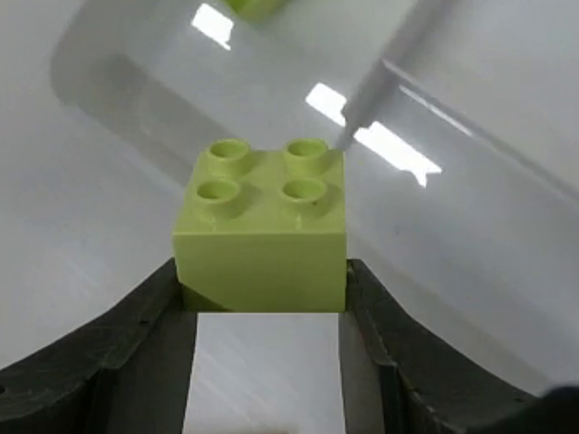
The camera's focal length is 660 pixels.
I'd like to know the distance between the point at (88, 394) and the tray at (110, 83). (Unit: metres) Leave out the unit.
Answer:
0.237
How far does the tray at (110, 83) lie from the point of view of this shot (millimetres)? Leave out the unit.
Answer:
292
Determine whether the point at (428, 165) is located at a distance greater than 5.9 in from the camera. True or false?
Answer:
true
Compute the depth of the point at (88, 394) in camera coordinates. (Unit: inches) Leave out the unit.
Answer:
3.0
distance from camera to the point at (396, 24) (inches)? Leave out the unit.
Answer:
10.2
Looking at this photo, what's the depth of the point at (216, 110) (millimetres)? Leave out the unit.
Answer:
279
